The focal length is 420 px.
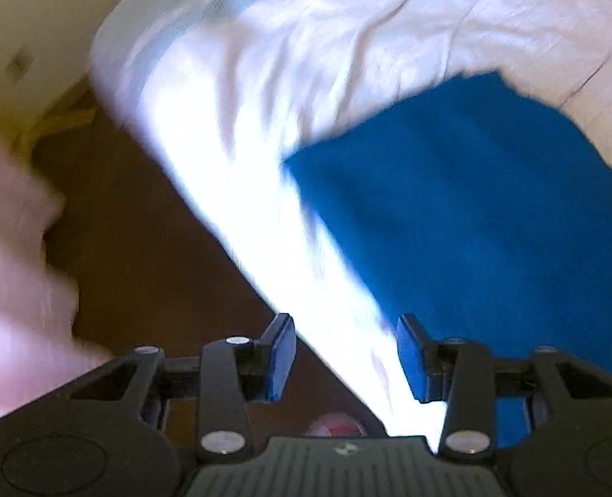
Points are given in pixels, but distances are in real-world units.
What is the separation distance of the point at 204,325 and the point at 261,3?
29.62 inches

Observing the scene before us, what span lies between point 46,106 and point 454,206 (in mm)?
1610

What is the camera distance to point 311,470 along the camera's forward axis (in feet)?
0.190

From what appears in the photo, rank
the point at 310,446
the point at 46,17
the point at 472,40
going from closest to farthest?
the point at 310,446 → the point at 472,40 → the point at 46,17

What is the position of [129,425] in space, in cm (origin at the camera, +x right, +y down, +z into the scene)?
(-3.2, 3.1, 6.6)

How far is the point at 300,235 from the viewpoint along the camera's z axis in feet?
1.357

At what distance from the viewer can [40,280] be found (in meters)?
0.906

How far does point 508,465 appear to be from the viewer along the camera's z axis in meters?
0.055

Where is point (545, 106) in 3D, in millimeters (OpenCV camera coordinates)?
(260, -154, 388)

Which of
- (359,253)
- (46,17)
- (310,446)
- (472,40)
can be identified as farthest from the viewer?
(46,17)

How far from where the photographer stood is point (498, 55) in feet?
1.552

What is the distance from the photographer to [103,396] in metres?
0.082

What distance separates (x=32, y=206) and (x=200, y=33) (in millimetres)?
814

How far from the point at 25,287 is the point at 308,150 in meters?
0.781

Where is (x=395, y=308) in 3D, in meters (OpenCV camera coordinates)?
(0.076, 0.051, 0.352)

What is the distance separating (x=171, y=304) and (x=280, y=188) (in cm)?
74.8

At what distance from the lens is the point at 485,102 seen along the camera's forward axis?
414 mm

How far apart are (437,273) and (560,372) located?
0.278 meters

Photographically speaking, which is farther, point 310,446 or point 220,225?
point 220,225

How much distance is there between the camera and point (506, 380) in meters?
0.087

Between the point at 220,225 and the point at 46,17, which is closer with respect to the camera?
the point at 220,225

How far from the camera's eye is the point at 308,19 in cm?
55.5

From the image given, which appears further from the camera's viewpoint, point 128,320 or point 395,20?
point 128,320
